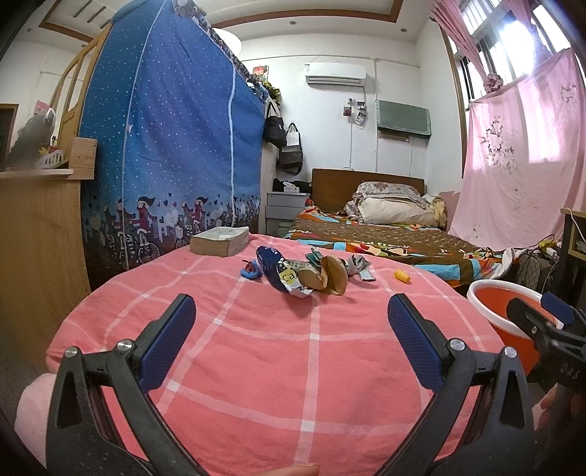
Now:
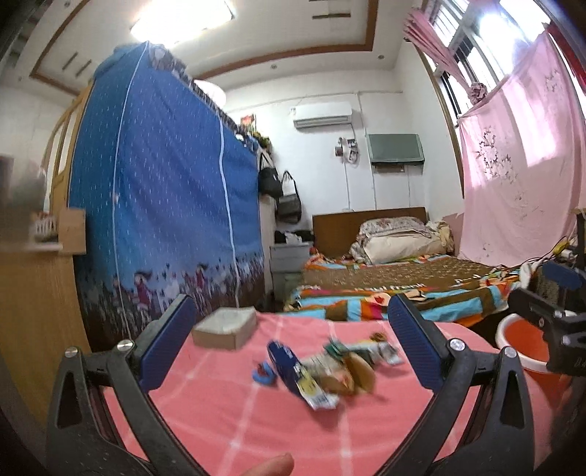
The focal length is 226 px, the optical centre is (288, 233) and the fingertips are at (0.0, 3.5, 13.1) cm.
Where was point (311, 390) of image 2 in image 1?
[290, 280]
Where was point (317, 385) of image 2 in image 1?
[296, 277]
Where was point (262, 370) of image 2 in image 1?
[250, 266]
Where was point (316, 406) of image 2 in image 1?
[293, 291]
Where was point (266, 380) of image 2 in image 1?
[252, 275]
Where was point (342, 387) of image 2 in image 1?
[317, 281]
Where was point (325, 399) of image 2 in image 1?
[301, 288]
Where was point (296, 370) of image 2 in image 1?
[280, 264]
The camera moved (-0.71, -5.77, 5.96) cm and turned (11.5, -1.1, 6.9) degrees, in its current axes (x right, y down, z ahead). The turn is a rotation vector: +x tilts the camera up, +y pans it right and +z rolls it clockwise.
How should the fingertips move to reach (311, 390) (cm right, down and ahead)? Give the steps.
Same point in image 1: (290, 280)
Lens distortion: too large to triangulate
Depth by eye ≈ 19.5 cm
Right of the camera ≈ 2.4 cm
Down from the camera ≈ 16.6 cm
From the fingertips = (right, down, depth) − fingertips = (2.4, 16.6, 19.5) − (0.0, 3.5, 13.1) = (2.4, 13.1, 6.4) cm
Is that point where the fingertips would close? no
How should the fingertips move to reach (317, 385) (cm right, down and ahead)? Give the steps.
Same point in image 1: (296, 277)
Lens distortion: too large to triangulate
Depth by eye ≈ 19.9 cm
Right of the camera ≈ 3.1 cm
Down from the camera ≈ 16.2 cm
From the fingertips = (right, down, depth) − fingertips = (3.1, 16.2, 19.9) − (0.0, 3.5, 13.1) = (3.1, 12.7, 6.8) cm
Is that point where the fingertips would close? no
